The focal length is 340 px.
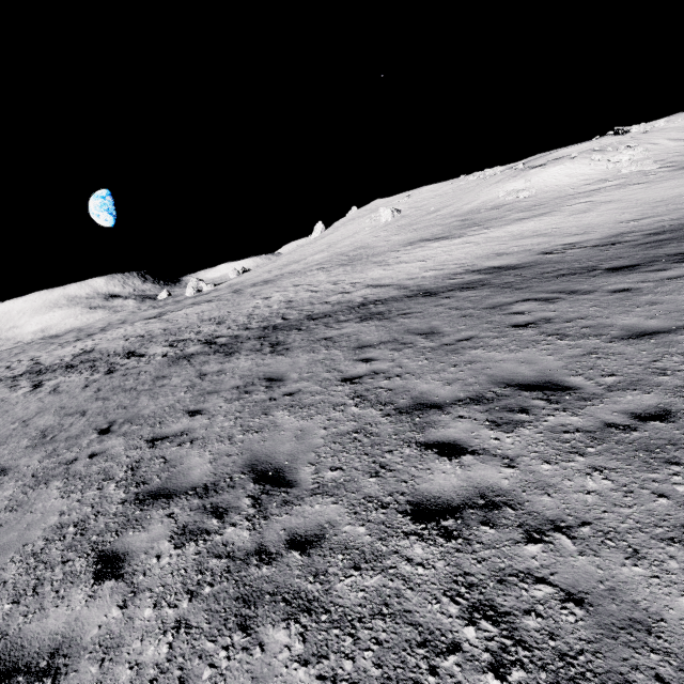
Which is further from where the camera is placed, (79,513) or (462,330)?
(462,330)

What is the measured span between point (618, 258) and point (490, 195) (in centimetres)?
3220

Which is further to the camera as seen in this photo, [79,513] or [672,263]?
[672,263]

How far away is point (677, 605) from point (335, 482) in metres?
3.01

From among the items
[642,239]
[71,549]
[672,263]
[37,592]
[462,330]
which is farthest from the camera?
[642,239]

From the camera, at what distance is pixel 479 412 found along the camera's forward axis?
488 cm

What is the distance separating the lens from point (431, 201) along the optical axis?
53344 mm

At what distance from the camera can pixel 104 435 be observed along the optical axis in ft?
25.9

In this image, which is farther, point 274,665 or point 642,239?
point 642,239

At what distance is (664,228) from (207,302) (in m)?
36.7

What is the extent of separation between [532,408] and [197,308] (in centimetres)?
3571

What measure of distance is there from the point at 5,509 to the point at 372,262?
2647 centimetres

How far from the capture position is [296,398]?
709cm

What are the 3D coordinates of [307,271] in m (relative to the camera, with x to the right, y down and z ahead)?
(-3.75, -7.57, 36.97)

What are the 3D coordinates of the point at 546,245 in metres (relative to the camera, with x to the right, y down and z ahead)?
(10.48, -4.95, 17.52)

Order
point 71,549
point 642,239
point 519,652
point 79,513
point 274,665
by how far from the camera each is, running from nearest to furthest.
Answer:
point 519,652 → point 274,665 → point 71,549 → point 79,513 → point 642,239

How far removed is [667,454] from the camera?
3.34m

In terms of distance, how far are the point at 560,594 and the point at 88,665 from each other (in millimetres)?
3756

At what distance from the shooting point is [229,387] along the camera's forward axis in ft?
29.3

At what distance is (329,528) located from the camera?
11.6 ft

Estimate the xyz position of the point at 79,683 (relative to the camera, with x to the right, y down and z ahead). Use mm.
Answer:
(-2062, 2683, 2688)

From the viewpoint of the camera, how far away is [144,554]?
12.7 ft

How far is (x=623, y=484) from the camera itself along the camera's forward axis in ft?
10.3
